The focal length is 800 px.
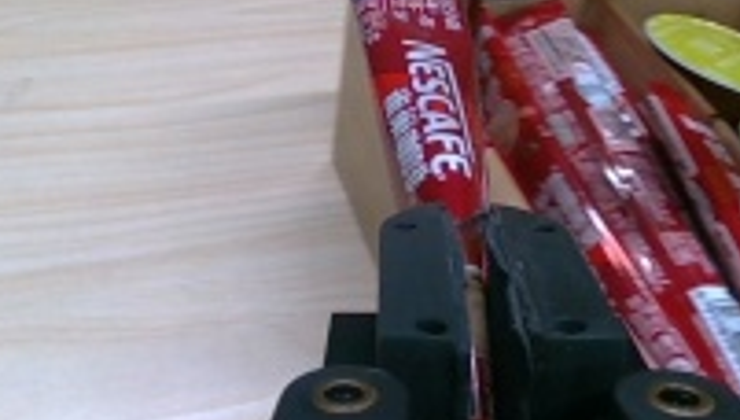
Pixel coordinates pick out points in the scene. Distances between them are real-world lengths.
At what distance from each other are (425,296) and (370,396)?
0.017 m

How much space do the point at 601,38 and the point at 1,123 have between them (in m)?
0.209

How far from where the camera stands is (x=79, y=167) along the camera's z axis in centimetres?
27.8

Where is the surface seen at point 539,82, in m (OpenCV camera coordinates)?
(0.047, -0.035, 0.223)

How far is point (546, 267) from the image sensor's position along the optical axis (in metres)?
0.090

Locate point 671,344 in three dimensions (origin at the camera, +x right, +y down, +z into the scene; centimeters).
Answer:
(6.3, 2.8, 16.5)

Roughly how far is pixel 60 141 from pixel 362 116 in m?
0.111

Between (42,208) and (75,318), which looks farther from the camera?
(42,208)

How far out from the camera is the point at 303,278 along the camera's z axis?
25.5 centimetres

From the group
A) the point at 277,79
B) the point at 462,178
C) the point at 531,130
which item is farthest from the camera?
the point at 277,79

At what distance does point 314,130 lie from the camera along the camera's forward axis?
1.002 feet

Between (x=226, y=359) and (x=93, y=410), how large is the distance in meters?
0.038

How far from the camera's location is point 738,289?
18.1 cm

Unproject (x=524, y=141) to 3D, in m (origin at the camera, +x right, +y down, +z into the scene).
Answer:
(0.040, -0.018, 0.209)

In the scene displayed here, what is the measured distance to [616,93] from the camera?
0.224 meters

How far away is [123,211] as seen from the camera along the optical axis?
0.871 feet

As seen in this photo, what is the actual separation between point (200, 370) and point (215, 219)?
59mm

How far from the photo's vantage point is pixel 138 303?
0.240 metres

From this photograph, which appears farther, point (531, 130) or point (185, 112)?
point (185, 112)

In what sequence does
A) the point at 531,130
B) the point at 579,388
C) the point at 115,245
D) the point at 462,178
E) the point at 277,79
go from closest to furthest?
the point at 579,388 → the point at 462,178 → the point at 531,130 → the point at 115,245 → the point at 277,79

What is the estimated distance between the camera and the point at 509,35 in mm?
237

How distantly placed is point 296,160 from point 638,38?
12.5cm

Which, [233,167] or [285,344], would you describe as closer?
[285,344]
